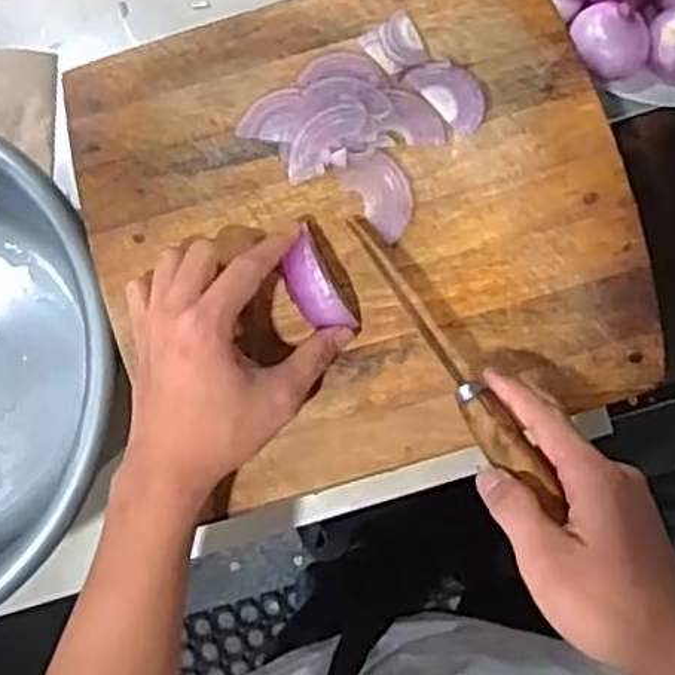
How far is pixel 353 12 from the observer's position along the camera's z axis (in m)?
0.51

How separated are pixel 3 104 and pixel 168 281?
0.994 ft

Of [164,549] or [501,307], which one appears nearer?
[164,549]

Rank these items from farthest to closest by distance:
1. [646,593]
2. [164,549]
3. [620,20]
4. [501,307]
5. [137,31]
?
[137,31]
[620,20]
[501,307]
[164,549]
[646,593]

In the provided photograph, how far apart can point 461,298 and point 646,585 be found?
18.3 centimetres

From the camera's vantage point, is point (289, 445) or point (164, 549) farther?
point (289, 445)

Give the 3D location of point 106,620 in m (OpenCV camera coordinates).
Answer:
(-0.111, 0.136, 0.428)

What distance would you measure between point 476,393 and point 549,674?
8.85 inches

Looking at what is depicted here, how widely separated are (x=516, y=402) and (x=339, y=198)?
15.8 centimetres

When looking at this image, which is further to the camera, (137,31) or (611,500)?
(137,31)

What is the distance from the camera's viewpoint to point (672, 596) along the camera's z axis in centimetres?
39.8

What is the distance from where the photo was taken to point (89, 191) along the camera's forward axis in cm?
51.3

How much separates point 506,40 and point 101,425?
0.33 metres

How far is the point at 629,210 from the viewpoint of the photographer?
19.63 inches

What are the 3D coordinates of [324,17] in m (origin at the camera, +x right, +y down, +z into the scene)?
(-0.008, -0.191, 0.516)

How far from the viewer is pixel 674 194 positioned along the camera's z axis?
65.2cm

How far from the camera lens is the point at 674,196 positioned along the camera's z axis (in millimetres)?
652

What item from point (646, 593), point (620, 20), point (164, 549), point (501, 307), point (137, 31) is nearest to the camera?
point (646, 593)

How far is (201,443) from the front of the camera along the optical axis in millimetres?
441

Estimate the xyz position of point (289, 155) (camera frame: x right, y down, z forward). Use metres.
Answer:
(-0.028, -0.107, 0.509)

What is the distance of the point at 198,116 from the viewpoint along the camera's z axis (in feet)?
1.69

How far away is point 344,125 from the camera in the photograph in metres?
0.50

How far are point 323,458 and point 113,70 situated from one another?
262mm
